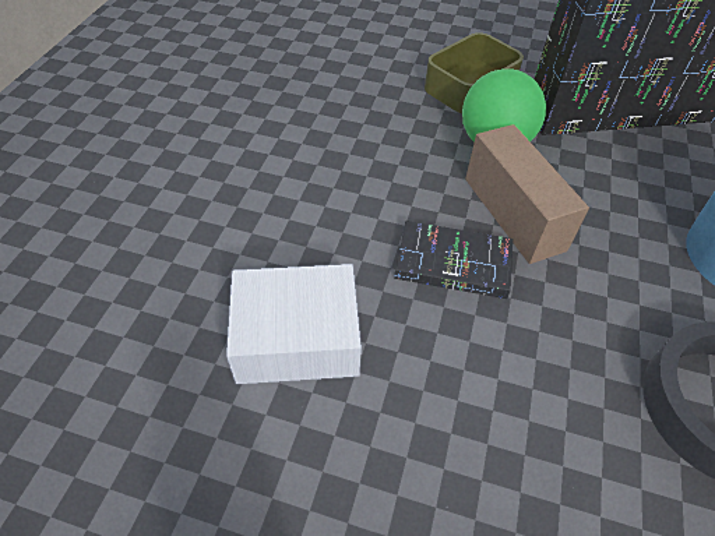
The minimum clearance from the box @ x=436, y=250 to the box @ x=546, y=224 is 4 millimeters.
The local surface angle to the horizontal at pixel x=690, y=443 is 89 degrees.
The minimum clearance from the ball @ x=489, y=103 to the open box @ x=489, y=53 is 11 millimeters.
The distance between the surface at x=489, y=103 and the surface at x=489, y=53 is 145 millimeters.
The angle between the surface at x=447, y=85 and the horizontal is 89 degrees.
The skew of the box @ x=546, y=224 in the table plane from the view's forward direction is 24 degrees.
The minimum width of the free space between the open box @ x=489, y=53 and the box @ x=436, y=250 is 153 millimeters.
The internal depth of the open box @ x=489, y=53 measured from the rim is 27 millimeters.
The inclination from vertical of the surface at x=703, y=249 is 4 degrees.
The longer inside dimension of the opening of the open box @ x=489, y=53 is 75 millimeters.
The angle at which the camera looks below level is 52 degrees.
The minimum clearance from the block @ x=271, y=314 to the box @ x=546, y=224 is 130 millimeters.
